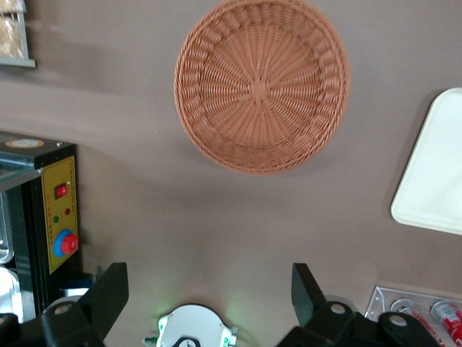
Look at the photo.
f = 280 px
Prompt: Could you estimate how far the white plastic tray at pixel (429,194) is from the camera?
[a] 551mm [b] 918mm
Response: [a] 551mm

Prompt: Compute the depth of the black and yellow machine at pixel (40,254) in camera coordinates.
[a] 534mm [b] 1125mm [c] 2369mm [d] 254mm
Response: [a] 534mm

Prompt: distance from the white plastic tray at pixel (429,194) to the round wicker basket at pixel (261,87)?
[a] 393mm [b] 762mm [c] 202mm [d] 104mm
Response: [a] 393mm

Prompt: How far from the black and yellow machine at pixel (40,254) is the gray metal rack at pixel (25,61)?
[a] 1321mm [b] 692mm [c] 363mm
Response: [c] 363mm

